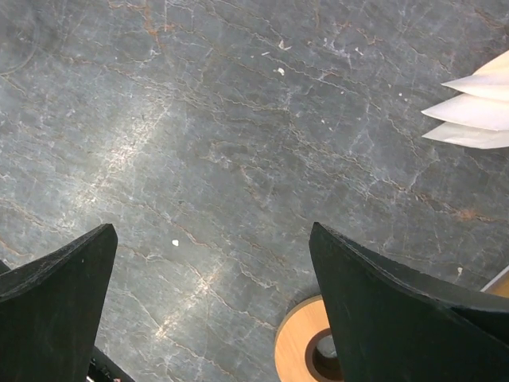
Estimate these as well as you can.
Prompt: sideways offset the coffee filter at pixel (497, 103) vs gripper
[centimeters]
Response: From here, 23.7 cm right.

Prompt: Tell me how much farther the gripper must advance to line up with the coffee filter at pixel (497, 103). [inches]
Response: I'd say 6.0 in.

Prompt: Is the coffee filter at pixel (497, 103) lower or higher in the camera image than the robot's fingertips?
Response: In the camera image, the coffee filter at pixel (497, 103) appears higher than the robot's fingertips.

